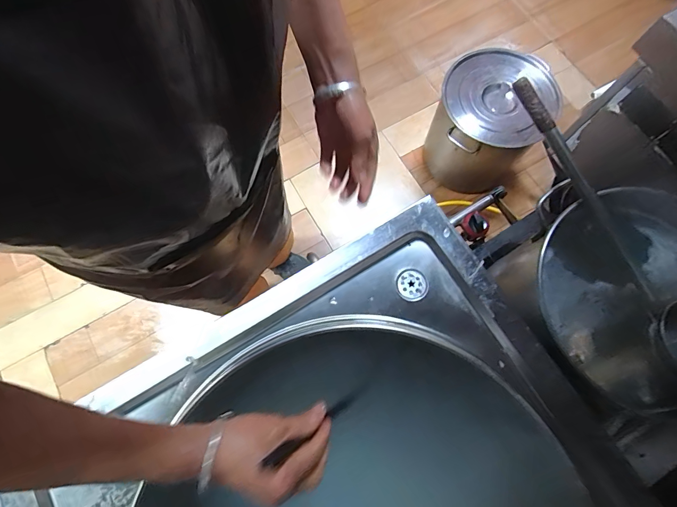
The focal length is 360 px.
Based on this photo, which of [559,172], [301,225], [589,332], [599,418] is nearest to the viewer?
[599,418]

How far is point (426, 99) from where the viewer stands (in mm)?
1690

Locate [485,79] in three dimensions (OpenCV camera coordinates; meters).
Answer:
(0.517, -0.612, 1.271)

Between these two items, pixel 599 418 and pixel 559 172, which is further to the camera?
pixel 559 172

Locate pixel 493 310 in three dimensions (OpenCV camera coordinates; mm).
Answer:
(211, 78, 491)

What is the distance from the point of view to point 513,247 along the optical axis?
3.400 feet

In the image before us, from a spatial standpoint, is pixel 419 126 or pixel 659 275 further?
pixel 419 126

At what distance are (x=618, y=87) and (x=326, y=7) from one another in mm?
704

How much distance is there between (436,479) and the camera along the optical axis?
49.7 cm

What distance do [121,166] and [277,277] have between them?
3.578 ft

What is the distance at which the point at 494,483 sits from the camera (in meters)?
0.457

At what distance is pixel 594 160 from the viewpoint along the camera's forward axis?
2.792 feet

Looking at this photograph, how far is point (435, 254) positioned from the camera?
522 mm

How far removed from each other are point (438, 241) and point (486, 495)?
0.335 m

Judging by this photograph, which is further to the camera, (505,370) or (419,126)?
(419,126)

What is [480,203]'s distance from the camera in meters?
1.140

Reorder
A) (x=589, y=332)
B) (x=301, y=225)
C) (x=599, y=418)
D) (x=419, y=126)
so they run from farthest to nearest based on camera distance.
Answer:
(x=419, y=126) > (x=301, y=225) > (x=589, y=332) > (x=599, y=418)

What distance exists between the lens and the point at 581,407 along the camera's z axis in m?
0.446

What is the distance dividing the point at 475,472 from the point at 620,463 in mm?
169

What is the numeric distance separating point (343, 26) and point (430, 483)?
60.0 centimetres

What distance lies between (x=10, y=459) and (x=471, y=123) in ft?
4.203

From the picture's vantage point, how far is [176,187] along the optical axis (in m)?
0.253

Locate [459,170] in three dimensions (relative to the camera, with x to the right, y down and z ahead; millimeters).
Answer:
(483, -331, 1449)
